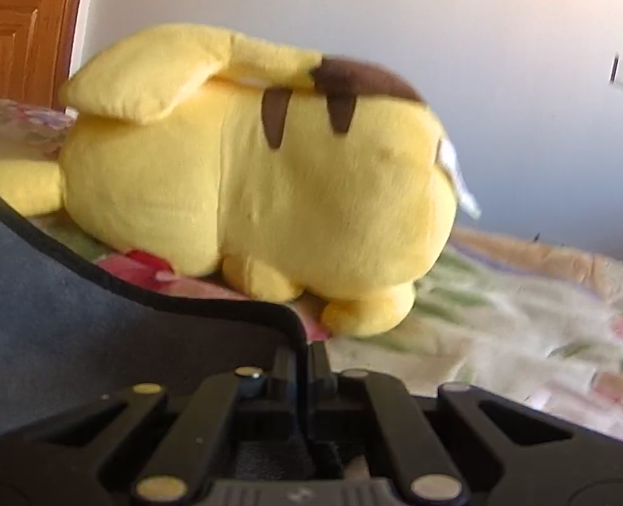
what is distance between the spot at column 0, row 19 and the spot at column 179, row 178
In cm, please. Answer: Approximately 129.8cm.
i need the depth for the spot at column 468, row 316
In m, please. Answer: It's 0.424m away.
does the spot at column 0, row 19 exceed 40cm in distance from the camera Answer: Yes.
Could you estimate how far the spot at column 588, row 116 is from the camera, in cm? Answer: 110.0cm from the camera.
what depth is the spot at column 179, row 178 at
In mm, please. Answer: Roughly 364mm.
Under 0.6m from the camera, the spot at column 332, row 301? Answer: Yes.
